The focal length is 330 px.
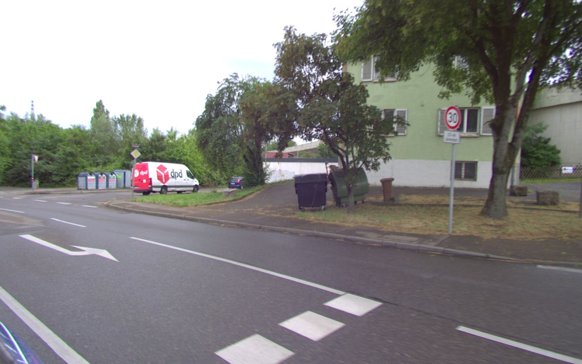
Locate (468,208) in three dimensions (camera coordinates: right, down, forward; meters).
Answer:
(5.70, 0.84, 10.97)

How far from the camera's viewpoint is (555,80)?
11.8 m

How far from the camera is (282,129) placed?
11.6 metres

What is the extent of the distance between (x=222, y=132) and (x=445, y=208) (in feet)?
40.1

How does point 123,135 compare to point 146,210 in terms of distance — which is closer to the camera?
point 146,210

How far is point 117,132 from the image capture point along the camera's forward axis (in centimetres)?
4366

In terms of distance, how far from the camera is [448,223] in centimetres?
965

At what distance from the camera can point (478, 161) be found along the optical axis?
651 inches

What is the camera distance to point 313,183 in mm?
12561

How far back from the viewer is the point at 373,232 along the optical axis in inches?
349

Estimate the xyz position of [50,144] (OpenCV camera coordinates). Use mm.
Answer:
(-29795, -4568, 39900)

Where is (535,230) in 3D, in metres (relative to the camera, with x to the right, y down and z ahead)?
(5.84, 1.13, 8.25)

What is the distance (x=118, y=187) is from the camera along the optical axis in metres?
34.4

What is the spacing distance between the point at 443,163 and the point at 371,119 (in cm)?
826

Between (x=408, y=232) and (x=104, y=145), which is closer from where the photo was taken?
(x=408, y=232)

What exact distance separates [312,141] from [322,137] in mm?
474

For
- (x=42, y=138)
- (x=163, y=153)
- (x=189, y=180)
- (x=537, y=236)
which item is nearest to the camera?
(x=537, y=236)

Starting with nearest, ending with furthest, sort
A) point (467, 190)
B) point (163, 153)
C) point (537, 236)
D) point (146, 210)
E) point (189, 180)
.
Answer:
1. point (537, 236)
2. point (146, 210)
3. point (467, 190)
4. point (189, 180)
5. point (163, 153)

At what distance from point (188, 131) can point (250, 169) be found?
52.4 meters

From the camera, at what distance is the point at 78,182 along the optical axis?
37070mm

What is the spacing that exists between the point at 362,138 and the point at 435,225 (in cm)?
481

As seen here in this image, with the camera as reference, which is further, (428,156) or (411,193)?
(428,156)

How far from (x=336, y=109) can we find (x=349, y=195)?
10.8 ft
